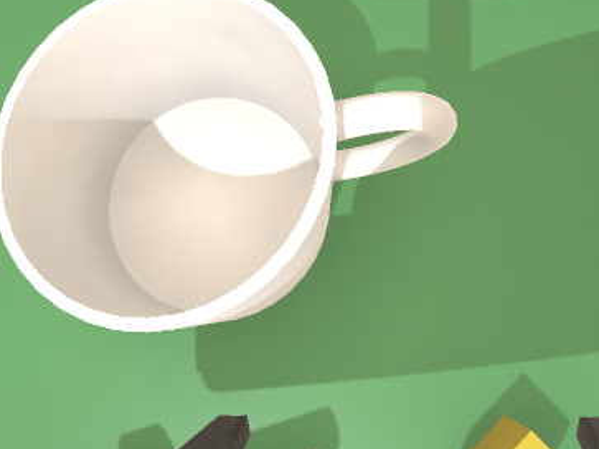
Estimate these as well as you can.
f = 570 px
Q: What's the depth to the spot at (x=311, y=301) (mm)?
A: 202
Q: Give me the range from the camera to the mug at (x=183, y=155). I need it in mm.
A: 207
Q: how far away is the spot at (x=566, y=406) from the camera in this shot
I need it in mm.
A: 192
